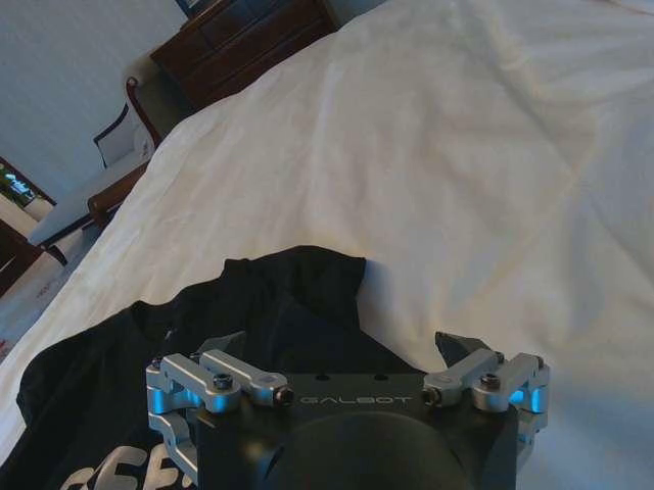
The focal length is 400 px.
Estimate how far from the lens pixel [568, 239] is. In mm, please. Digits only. 267
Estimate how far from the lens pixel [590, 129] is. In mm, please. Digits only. 327
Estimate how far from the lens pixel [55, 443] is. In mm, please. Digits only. 406
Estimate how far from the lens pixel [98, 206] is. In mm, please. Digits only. 1663
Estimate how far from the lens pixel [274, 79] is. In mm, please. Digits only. 1102
